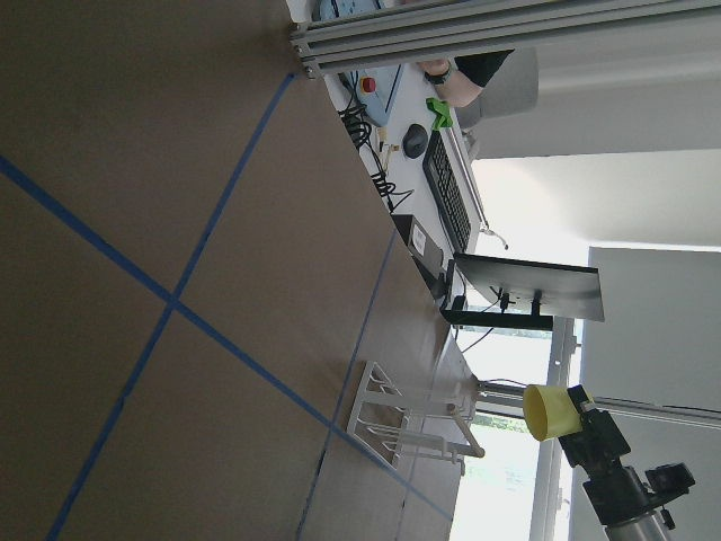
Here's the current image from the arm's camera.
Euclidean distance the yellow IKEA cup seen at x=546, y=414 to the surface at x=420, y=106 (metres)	0.883
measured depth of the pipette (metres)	not in the image
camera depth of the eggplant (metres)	no eggplant visible
